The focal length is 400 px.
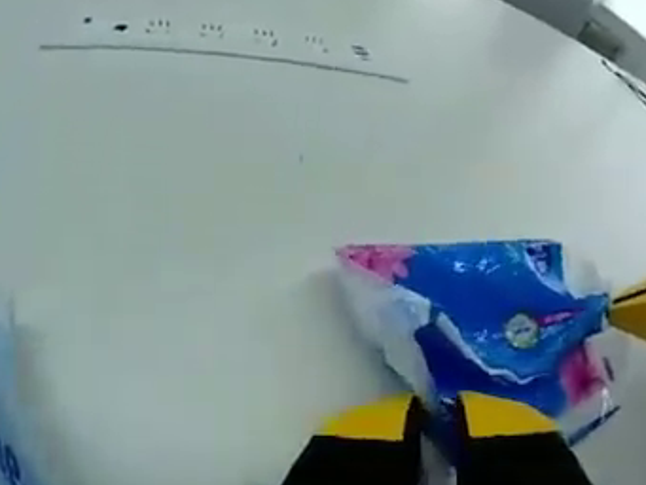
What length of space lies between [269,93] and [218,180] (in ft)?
0.28

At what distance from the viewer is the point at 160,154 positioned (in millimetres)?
181

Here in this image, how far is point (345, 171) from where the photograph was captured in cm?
21.2

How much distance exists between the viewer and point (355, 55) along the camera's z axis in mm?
304

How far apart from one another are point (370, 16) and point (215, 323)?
371 mm

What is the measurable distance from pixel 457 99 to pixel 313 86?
0.14m

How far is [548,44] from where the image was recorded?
0.69 m

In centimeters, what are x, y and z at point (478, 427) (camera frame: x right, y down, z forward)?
(3.6, 4.7, 8.6)

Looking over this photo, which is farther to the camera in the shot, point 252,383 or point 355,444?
point 252,383

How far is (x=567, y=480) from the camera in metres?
0.06

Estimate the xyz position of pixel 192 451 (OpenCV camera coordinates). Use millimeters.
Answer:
(-46, 65, 111)

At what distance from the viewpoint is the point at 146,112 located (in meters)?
0.19

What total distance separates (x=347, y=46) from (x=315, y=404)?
0.29 metres

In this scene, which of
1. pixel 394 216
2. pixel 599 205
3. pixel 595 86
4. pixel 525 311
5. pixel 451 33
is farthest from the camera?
pixel 595 86

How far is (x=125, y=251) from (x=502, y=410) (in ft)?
0.47

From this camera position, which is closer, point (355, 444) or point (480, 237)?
point (355, 444)

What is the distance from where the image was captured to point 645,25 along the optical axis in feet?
5.00

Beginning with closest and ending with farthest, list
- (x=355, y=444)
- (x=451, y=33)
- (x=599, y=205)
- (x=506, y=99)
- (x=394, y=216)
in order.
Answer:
(x=355, y=444)
(x=394, y=216)
(x=599, y=205)
(x=506, y=99)
(x=451, y=33)

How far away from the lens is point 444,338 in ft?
0.40

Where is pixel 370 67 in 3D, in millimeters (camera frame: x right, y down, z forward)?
(33, -141, 299)

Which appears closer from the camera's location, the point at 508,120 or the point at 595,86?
the point at 508,120

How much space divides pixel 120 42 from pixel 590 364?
0.34m

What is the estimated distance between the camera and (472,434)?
0.274 ft
